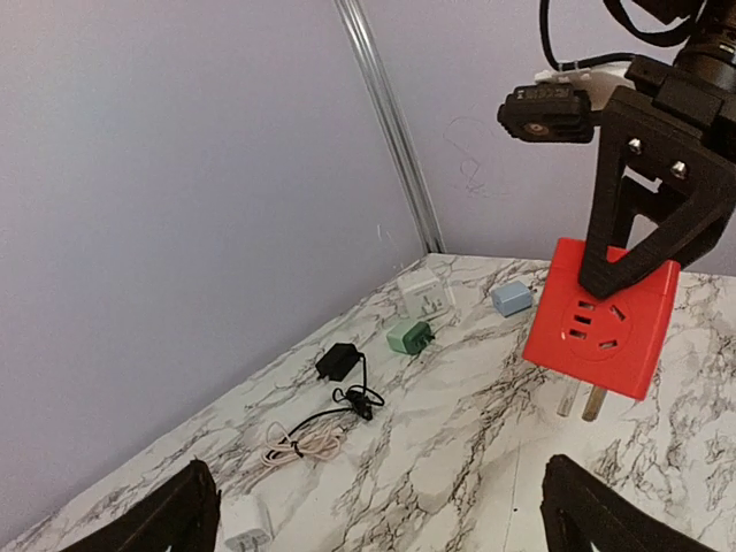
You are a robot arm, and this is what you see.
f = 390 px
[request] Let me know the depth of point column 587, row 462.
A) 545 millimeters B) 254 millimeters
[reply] B) 254 millimeters
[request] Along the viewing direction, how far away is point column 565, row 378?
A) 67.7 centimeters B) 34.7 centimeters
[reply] B) 34.7 centimeters
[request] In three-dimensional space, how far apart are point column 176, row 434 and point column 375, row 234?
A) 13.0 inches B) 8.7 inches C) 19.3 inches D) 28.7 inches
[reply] C) 19.3 inches
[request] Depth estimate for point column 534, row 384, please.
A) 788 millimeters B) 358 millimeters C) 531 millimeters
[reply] B) 358 millimeters
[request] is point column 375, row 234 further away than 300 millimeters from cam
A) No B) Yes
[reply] B) Yes
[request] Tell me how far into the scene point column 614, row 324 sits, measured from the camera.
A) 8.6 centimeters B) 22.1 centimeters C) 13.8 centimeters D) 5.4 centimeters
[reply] C) 13.8 centimeters
